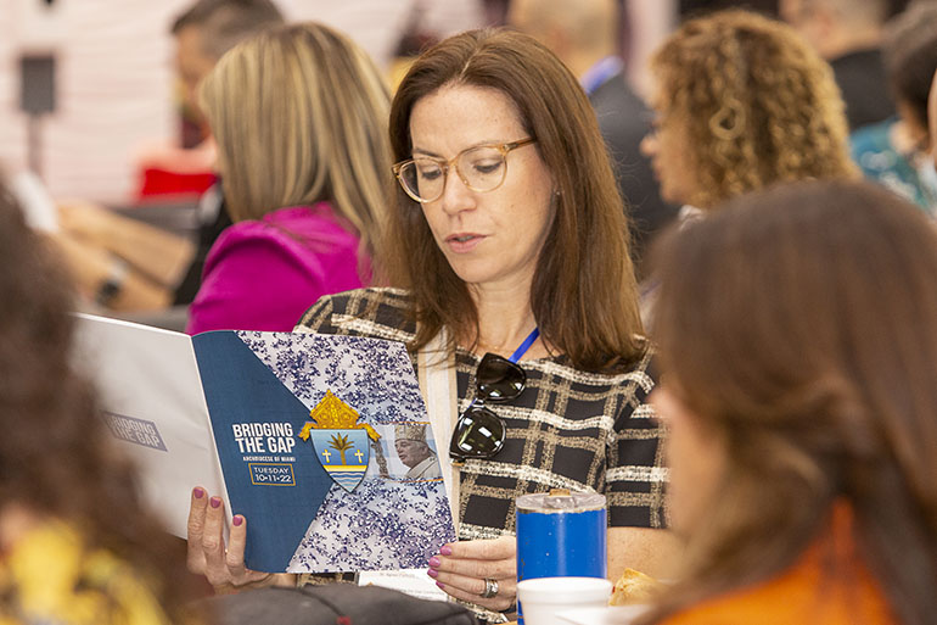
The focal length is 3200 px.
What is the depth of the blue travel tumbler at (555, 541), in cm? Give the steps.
Opposite edges: (515, 536), (606, 536)
Actual size ~ 9.0 cm
Apparent size = 606 - 515 = 91 px
Distance = focal length * actual size / apparent size = 3200 * 9.0 / 91 = 316.5 cm
